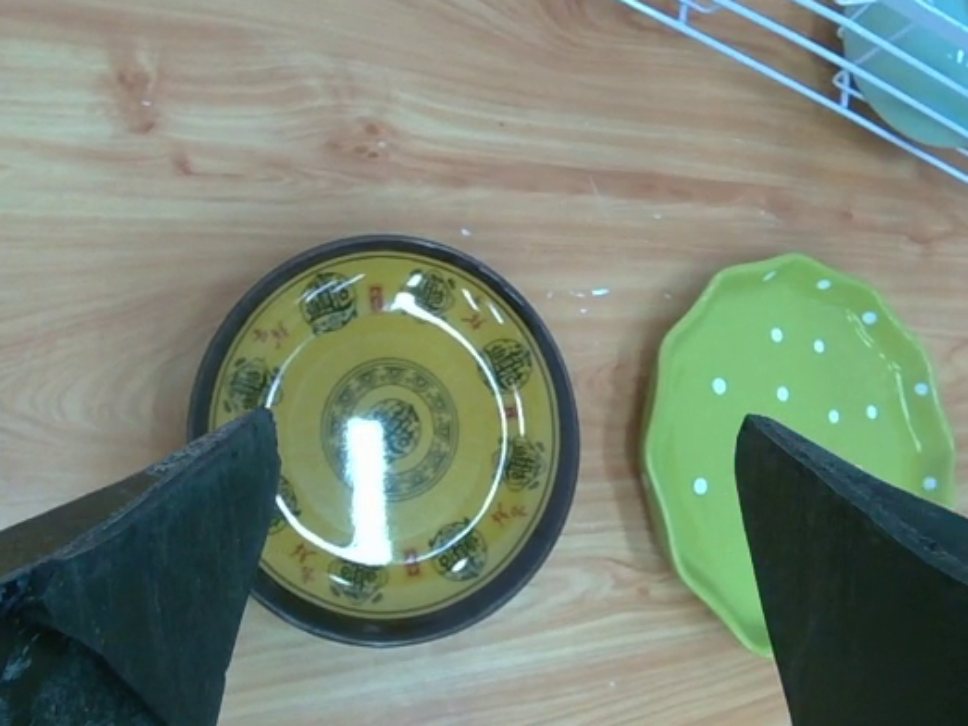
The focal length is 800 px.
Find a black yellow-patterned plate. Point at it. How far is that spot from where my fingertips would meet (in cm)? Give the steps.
Where the fingertips would meet: at (506, 433), depth: about 14.9 cm
Black yellow-patterned plate: at (382, 341), depth: about 31.2 cm
Forward = object depth - fingertip depth = 31.2 - 14.9 = 16.3 cm
Right of the fingertips: about -5.0 cm
Down from the fingertips: about -1.7 cm
Total distance = sqrt(forward^2 + right^2 + down^2) = sqrt(16.3^2 + (-5.0)^2 + (-1.7)^2) = 17.1 cm
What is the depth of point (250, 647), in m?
0.284
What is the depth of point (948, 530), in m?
0.093
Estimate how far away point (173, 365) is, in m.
0.289
